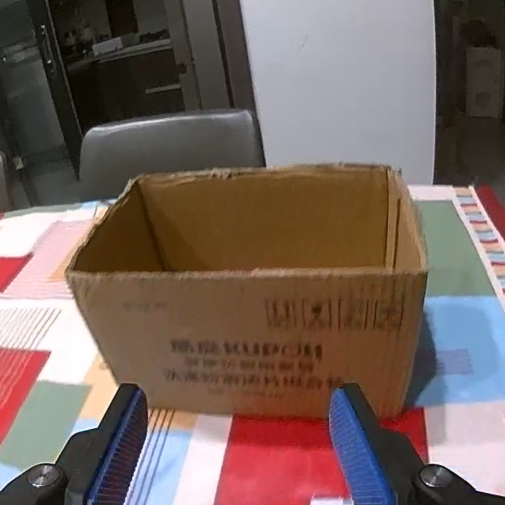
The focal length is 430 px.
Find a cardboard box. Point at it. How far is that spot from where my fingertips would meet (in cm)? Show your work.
Where the fingertips would meet: at (242, 395), depth ~ 12.9 cm
Cardboard box: at (226, 291), depth ~ 25.0 cm
Forward = object depth - fingertip depth = 25.0 - 12.9 = 12.1 cm
Right of the fingertips ~ -0.8 cm
Down from the fingertips ~ -2.8 cm
Distance = sqrt(forward**2 + right**2 + down**2) = sqrt(12.1**2 + (-0.8)**2 + (-2.8)**2) = 12.4 cm
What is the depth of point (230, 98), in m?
1.352
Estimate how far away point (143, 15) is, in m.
3.230
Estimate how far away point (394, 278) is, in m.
0.225
